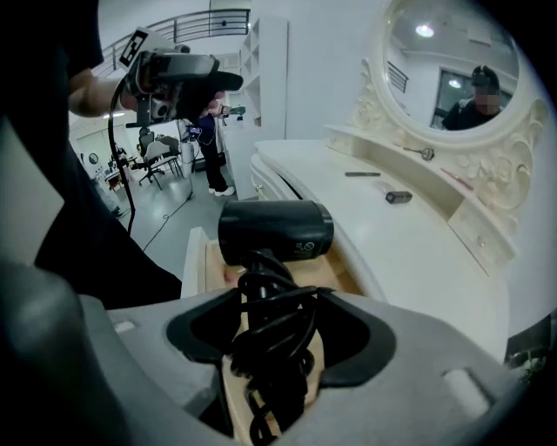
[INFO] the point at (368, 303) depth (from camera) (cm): 6.8
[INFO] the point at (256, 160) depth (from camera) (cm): 44.4
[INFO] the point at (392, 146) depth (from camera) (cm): 27.8
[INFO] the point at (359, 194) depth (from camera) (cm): 23.2
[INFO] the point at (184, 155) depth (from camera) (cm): 103.9
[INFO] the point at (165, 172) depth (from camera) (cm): 219.1
